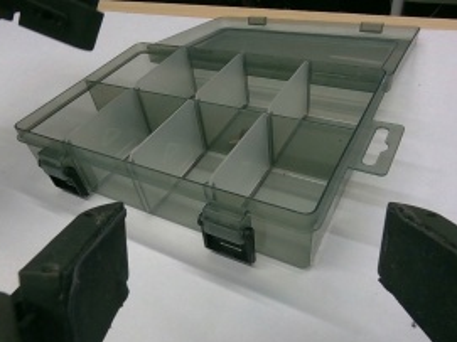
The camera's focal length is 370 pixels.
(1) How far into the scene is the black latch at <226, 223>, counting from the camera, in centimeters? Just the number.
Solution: 16.6
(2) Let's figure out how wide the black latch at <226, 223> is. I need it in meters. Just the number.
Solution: 0.028
